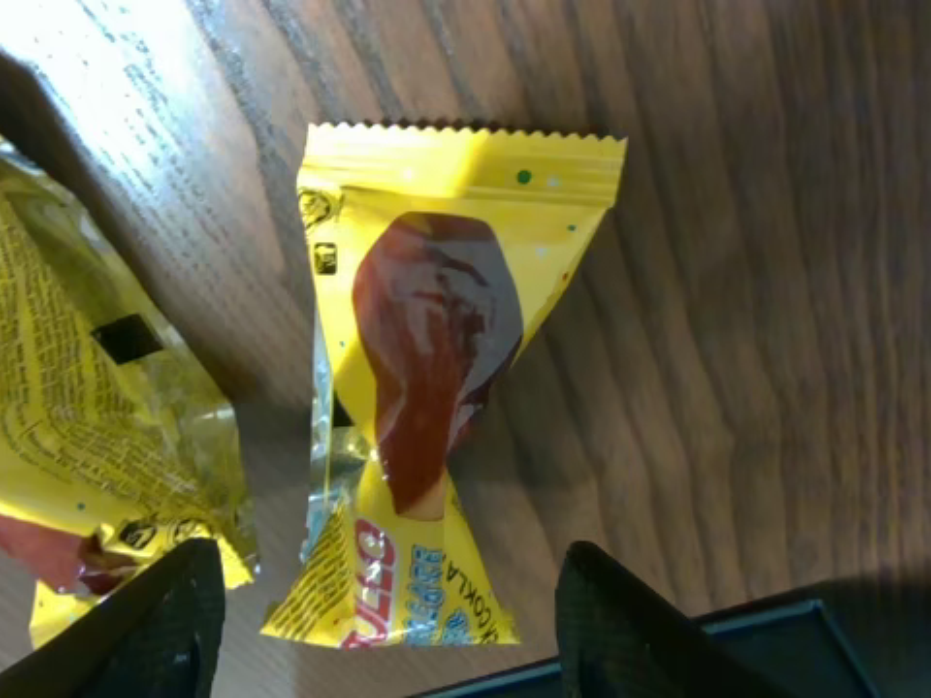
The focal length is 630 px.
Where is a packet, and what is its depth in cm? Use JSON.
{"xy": [450, 214], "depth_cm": 10.0}
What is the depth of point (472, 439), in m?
0.15
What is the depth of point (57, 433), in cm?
11.2
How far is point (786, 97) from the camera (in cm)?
10.8
